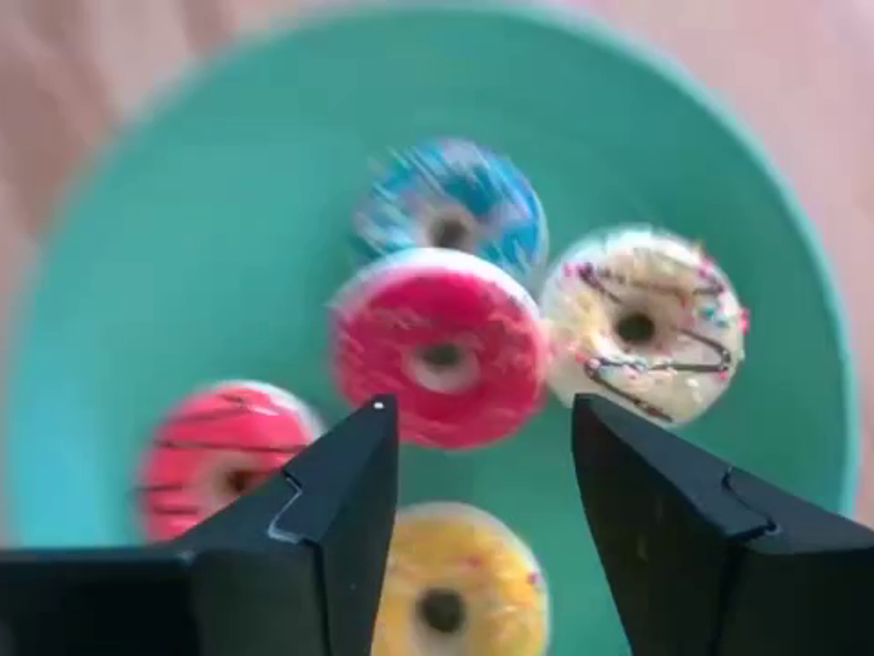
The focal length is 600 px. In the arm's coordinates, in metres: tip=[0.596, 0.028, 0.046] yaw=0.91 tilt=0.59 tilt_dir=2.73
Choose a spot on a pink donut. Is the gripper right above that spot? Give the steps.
Pink donut: at (437, 325)
Spot straight below the gripper: (505, 433)
Error right in the image ≈ -0.013 m
Error up in the image ≈ 0.022 m
Image right, in the arm's axes = (cos(yaw), sin(yaw)) = (cos(0.91), sin(0.91)) = (0.614, 0.790)
Image up, in the arm's axes = (-sin(yaw), cos(yaw)) = (-0.790, 0.614)
Move = error right × image right + error up × image up = -0.013 × (0.614, 0.790) + 0.022 × (-0.790, 0.614) = (-0.025, 0.003) m
Goal = tip + move = (0.596, 0.028) + (-0.025, 0.003) = (0.571, 0.031) m
Distance to move = √((-0.025)² + 0.003²) = 0.025 m
Lined up (within 0.02 m)? 0.025 ≥ 0.02, so no
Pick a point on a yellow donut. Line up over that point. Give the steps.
Yellow donut: at (467, 600)
Spot straight below the gripper: (505, 433)
Error right in the image ≈ -0.010 m
Error up in the image ≈ -0.037 m
Image right, in the arm's axes = (cos(yaw), sin(yaw)) = (cos(0.91), sin(0.91)) = (0.614, 0.790)
Image up, in the arm's axes = (-sin(yaw), cos(yaw)) = (-0.790, 0.614)
Move = error right × image right + error up × image up = -0.010 × (0.614, 0.790) + (-0.037) × (-0.790, 0.614) = (0.023, -0.031) m
Goal = tip + move = (0.596, 0.028) + (0.023, -0.031) = (0.619, -0.003) m
Distance to move = √(0.023² + (-0.031)²) = 0.039 m
Lined up to begin with (within 0.02 m)? 0.039 ≥ 0.02, so no
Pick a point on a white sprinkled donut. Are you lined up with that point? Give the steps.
White sprinkled donut: at (645, 312)
Spot straight below the gripper: (505, 433)
Error right in the image ≈ 0.032 m
Error up in the image ≈ 0.027 m
Image right, in the arm's axes = (cos(yaw), sin(yaw)) = (cos(0.91), sin(0.91)) = (0.614, 0.790)
Image up, in the arm's axes = (-sin(yaw), cos(yaw)) = (-0.790, 0.614)
Move = error right × image right + error up × image up = 0.032 × (0.614, 0.790) + 0.027 × (-0.790, 0.614) = (-0.002, 0.042) m
Goal = tip + move = (0.596, 0.028) + (-0.002, 0.042) = (0.594, 0.070) m
Distance to move = √((-0.002)² + 0.042²) = 0.042 m
Lined up (within 0.02 m)? 0.042 ≥ 0.02, so no
